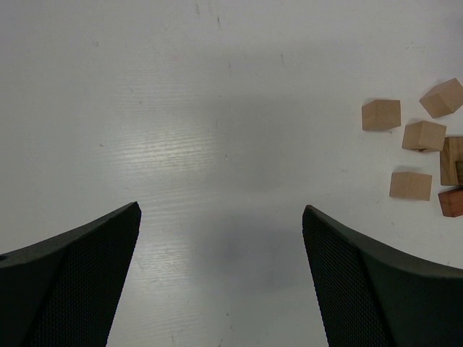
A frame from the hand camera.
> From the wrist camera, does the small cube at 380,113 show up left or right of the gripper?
right
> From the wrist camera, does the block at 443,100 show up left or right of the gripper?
right
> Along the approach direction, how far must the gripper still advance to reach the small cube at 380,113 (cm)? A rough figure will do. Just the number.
18
